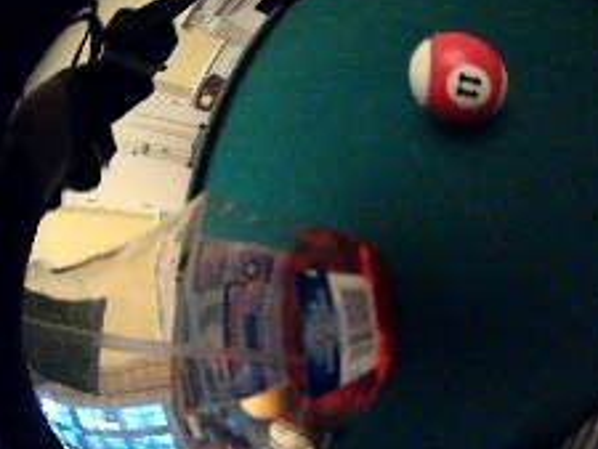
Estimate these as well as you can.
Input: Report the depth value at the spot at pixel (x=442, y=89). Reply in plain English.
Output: I'd estimate 82 millimetres.
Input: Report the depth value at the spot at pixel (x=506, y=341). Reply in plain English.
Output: I'd estimate 68 millimetres.
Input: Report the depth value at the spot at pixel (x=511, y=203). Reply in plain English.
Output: I'd estimate 80 millimetres.
